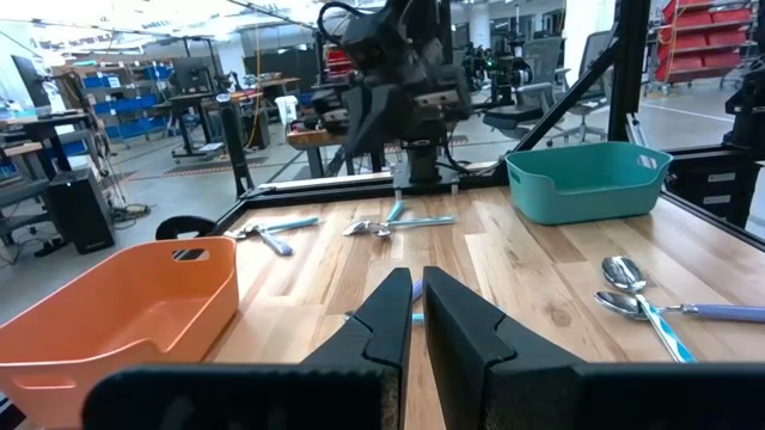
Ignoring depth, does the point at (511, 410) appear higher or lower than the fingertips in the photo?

lower

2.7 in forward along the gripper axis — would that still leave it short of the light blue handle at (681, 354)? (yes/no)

yes

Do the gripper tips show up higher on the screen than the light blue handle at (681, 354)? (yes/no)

yes

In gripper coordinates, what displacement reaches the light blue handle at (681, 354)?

8.6 in to the right / 5.7 in down / 5.8 in forward

